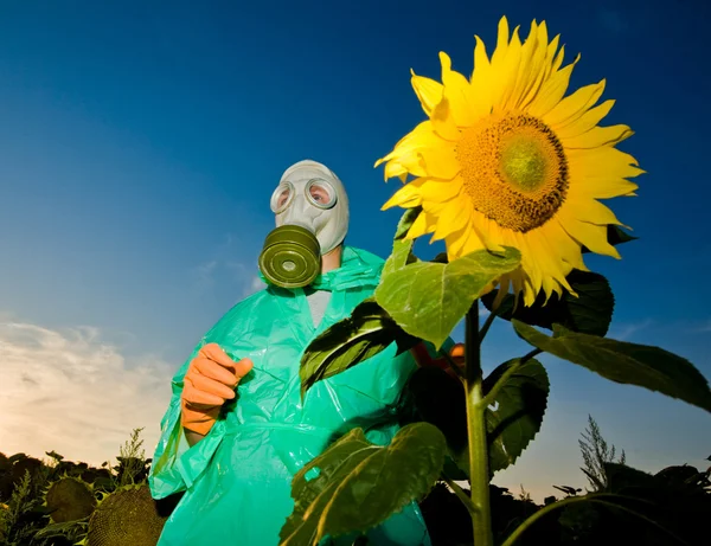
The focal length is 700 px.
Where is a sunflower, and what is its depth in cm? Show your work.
Location: (513, 161)
Edges: (475, 38), (572, 291)
Size in pixels = √((572 − 475)² + (291 − 38)²) = 271 px
Physical size ≈ 32.5 cm
Depth = focal length × physical size ÷ size in pixels = 700 × 32.5 ÷ 271 = 83.9 cm
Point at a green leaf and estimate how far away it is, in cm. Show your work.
Location: (440, 291)
Edges: (388, 313), (519, 257)
Size in pixels = √((519 − 388)² + (313 − 257)²) = 142 px
Physical size ≈ 14.4 cm
Depth = focal length × physical size ÷ size in pixels = 700 × 14.4 ÷ 142 = 71.0 cm
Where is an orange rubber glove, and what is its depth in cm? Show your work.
Location: (209, 386)
Edges: (187, 429), (225, 354)
Size in pixels = √((225 − 187)² + (429 − 354)²) = 84 px
Physical size ≈ 16.2 cm
Depth = focal length × physical size ÷ size in pixels = 700 × 16.2 ÷ 84 = 135.0 cm
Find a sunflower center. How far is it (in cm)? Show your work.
Location: (513, 169)
Edges: (484, 120), (544, 223)
Size in pixels = √((544 − 484)² + (223 − 120)²) = 119 px
Physical size ≈ 14.2 cm
Depth = focal length × physical size ÷ size in pixels = 700 × 14.2 ÷ 119 = 83.5 cm
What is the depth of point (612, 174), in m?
0.867
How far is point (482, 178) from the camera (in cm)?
82.9
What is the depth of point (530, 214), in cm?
84.8
